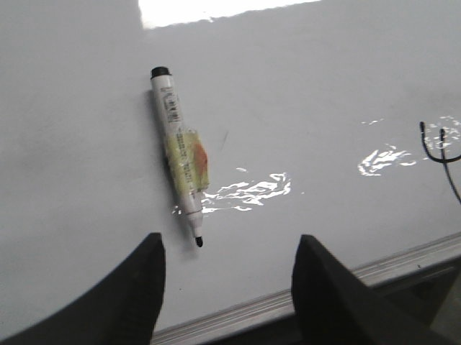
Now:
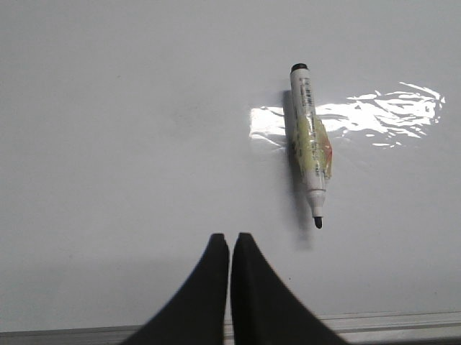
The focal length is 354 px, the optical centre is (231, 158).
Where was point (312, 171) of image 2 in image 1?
[187, 195]
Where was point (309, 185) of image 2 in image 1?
[186, 208]
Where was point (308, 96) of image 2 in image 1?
[173, 110]
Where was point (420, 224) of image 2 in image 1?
[292, 212]
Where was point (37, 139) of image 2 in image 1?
out of view
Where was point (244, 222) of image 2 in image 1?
[127, 247]
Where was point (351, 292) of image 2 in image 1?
[235, 287]
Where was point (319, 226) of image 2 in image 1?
[200, 245]
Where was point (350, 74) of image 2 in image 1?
[220, 58]
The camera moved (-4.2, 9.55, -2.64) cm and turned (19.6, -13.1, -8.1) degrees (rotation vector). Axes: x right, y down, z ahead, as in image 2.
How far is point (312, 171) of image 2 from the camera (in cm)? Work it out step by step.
Same point in image 1: (187, 195)
Lens distortion: small
Without the rotation = (187, 195) rotated by (-19.6, 13.1, 8.1) degrees = (254, 325)
Shift in y = 325 − 171 = 154 px
Pixels from centre = 325 − 158 = 167 px
Depth = (focal length × move down − pixels from centre × move ahead) / shift = (354 × 9.55 − 167 × (-2.64)) / 154 = (3380.7 − (-440.88)) / 154 = 3821.58 / 154 = 24.8 cm
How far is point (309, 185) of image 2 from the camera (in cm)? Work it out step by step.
Same point in image 1: (186, 208)
Lens distortion: small
Without the rotation = (186, 208) rotated by (-19.6, 13.1, 8.1) degrees = (251, 341)
Shift in y = 341 − 185 = 156 px
Pixels from centre = 341 − 158 = 183 px
Depth = (focal length × move down − pixels from centre × move ahead) / shift = (354 × 9.55 − 183 × (-2.64)) / 156 = (3380.7 − (-483.12)) / 156 = 3863.82 / 156 = 24.8 cm
